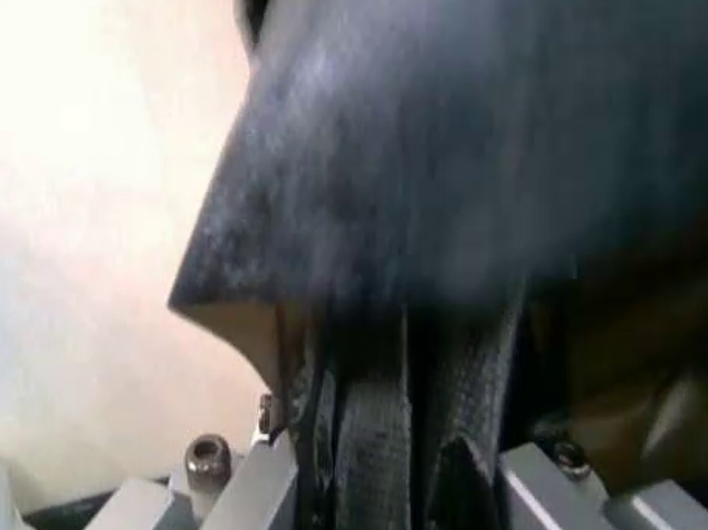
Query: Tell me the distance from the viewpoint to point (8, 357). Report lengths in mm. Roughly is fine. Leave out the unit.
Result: 403
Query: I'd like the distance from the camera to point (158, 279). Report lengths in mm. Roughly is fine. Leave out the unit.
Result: 412
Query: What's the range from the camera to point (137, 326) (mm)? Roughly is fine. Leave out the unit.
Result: 425
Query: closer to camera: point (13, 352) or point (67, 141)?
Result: point (67, 141)
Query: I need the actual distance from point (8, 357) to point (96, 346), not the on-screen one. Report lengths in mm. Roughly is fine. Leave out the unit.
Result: 74
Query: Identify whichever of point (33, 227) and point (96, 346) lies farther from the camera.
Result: point (96, 346)
